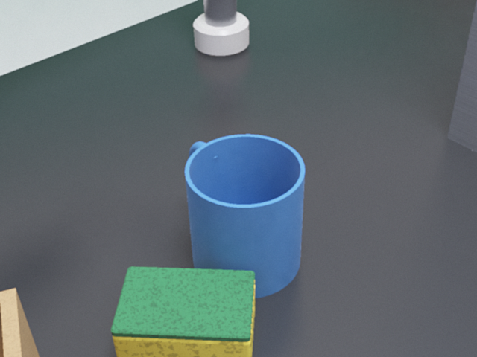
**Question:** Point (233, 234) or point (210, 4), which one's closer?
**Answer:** point (233, 234)

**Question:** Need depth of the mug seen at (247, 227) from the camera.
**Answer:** 45.8 cm

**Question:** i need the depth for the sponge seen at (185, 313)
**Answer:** 44.8 cm

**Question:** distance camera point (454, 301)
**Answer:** 49.8 cm

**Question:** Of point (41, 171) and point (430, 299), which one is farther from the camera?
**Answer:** point (41, 171)

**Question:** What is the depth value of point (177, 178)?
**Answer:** 62.5 cm

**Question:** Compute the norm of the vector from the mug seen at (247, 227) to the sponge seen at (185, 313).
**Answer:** 7.3 cm

